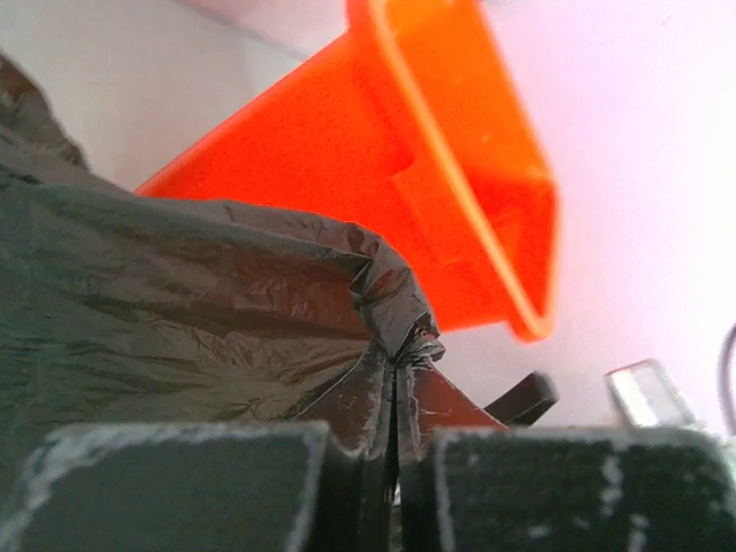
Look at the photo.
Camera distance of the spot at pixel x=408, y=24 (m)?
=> The depth is 0.531 metres.
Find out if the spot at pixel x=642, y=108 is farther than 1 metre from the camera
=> no
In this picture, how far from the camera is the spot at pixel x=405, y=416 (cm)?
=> Maybe 8.2 centimetres.
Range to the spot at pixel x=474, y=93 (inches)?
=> Looks like 21.9 inches.
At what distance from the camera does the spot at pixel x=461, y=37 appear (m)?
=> Roughly 0.527 metres.
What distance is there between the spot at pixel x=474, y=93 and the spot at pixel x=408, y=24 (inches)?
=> Roughly 4.1 inches.
